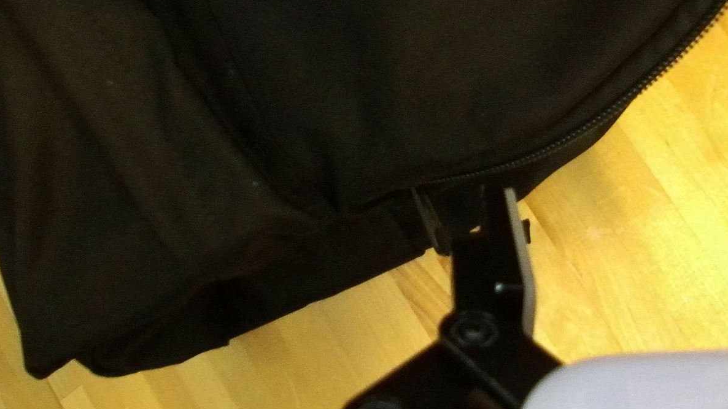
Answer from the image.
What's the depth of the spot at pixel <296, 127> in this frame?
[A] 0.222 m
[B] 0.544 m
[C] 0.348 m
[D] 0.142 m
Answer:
[A]
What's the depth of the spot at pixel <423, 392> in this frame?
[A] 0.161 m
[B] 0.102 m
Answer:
[B]
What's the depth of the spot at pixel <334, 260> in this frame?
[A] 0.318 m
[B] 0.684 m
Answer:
[A]
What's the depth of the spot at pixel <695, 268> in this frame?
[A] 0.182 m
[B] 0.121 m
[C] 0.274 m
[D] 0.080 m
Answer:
[C]
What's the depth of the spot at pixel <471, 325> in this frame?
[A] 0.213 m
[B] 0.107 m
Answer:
[B]
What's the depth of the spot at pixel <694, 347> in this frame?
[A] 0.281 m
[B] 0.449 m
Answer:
[A]
